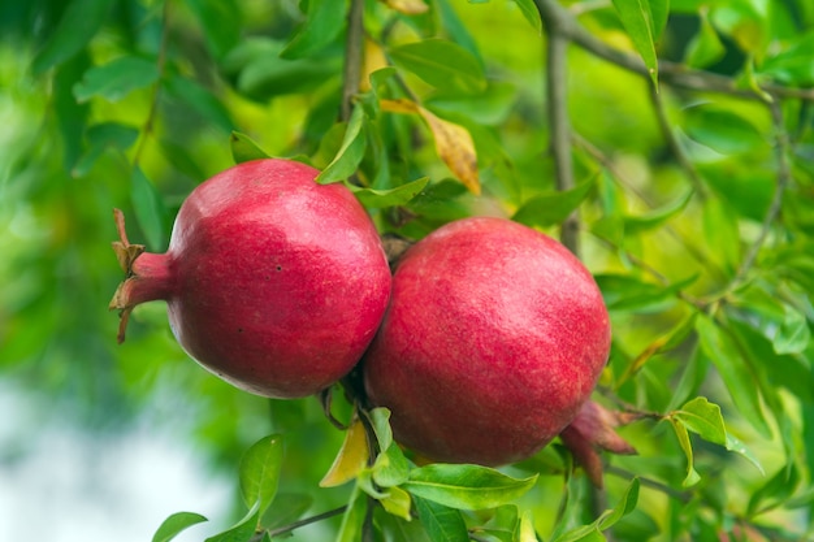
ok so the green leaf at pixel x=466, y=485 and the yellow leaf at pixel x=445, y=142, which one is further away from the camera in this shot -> the yellow leaf
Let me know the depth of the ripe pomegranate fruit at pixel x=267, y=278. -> 497 mm
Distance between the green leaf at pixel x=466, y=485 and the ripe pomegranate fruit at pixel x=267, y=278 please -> 94 mm
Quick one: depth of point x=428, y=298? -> 523 mm
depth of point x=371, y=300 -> 516 mm
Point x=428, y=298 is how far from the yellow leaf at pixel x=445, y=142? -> 85 mm
